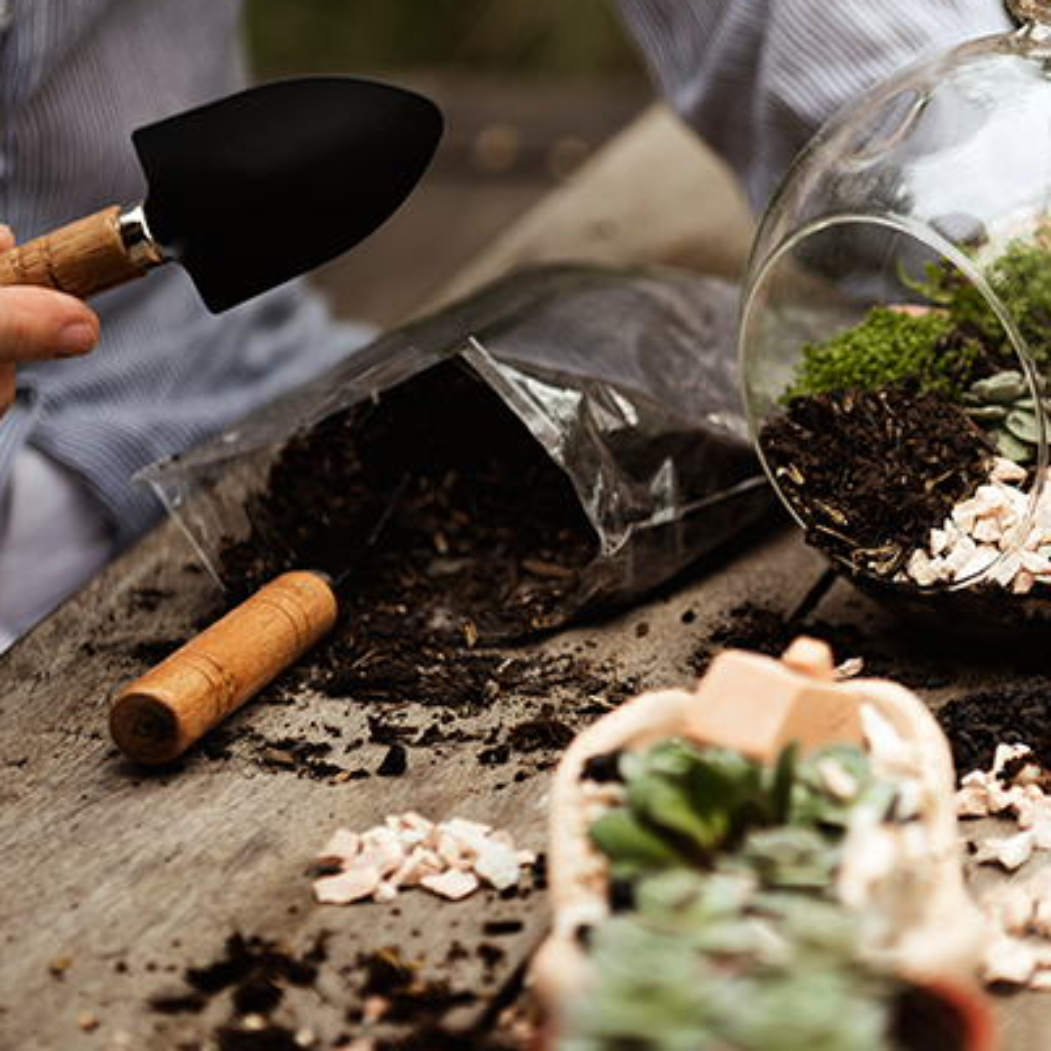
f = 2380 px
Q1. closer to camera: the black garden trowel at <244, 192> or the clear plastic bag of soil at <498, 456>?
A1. black garden trowel

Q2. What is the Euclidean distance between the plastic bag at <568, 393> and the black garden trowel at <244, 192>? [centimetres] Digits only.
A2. 13.6

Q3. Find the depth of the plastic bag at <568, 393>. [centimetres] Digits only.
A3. 79.9

